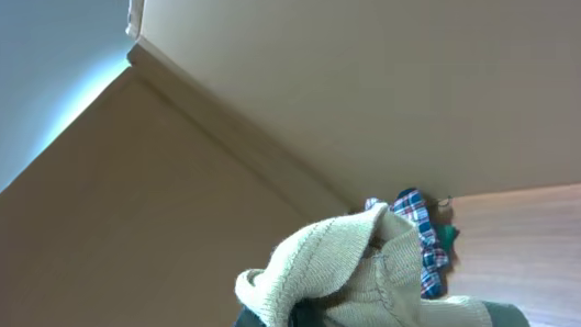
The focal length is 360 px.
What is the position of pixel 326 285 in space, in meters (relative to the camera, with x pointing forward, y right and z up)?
(0.091, 0.009, -0.031)

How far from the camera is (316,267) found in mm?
92

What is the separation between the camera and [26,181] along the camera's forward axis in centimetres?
83.3

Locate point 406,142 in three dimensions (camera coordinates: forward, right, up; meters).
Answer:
(0.699, 0.227, 0.042)

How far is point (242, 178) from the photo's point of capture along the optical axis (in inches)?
40.14

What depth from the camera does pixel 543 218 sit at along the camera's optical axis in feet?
1.825

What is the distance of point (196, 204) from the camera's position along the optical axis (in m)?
0.959

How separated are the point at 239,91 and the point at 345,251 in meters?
0.837

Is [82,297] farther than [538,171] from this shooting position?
Yes

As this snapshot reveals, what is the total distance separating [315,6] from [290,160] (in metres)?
0.552

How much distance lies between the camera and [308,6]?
0.555m

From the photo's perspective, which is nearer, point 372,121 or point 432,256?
point 432,256

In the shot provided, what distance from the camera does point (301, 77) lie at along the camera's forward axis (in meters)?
0.712

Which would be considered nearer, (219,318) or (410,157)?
(410,157)

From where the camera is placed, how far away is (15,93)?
1479 mm

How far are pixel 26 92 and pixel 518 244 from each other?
180.5 cm

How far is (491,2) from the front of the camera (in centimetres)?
40.4

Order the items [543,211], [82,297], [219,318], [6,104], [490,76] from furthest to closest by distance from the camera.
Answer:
[6,104], [219,318], [82,297], [543,211], [490,76]

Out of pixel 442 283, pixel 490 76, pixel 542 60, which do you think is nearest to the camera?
pixel 542 60

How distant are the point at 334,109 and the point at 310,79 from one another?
0.270ft

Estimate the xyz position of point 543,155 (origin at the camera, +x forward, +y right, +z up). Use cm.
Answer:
(54.1, 38.4, 1.2)

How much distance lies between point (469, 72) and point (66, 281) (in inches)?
36.50

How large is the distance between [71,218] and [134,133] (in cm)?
26.0
